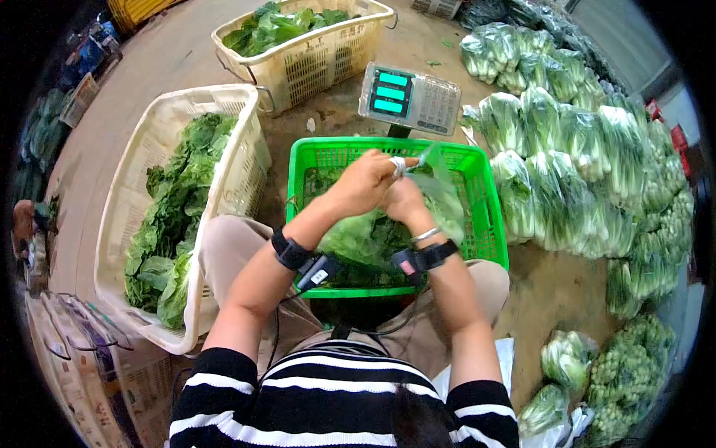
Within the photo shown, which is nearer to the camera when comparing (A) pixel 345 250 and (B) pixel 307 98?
(A) pixel 345 250

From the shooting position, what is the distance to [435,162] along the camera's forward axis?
0.468 m

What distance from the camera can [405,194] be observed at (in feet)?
1.234

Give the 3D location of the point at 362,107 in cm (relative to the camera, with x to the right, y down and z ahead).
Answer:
(0.3, -27.4, 48.7)

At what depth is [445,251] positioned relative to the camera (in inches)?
13.19

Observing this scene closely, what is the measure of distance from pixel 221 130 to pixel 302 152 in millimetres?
268

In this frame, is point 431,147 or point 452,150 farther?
point 452,150

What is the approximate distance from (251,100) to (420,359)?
0.696 m

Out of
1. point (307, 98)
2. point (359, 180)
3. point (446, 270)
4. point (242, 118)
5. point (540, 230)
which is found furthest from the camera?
point (307, 98)

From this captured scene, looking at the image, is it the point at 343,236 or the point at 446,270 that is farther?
the point at 343,236

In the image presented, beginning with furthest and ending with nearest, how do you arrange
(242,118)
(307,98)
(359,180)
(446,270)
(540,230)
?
(307,98)
(540,230)
(242,118)
(446,270)
(359,180)

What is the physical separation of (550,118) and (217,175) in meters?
1.157

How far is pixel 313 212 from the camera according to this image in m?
0.289

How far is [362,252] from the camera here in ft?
1.499

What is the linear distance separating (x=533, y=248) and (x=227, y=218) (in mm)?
1198

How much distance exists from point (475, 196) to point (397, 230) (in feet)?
1.388

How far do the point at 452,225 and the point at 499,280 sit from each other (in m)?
0.178

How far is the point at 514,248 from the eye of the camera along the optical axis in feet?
2.875

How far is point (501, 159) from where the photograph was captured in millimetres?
763

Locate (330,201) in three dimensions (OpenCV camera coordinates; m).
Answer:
(-0.039, -0.029, 0.287)

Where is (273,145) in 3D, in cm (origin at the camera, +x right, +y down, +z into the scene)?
(-35.8, -32.2, 84.1)

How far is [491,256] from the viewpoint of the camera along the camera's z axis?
0.615 metres

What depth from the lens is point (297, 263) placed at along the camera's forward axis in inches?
11.79
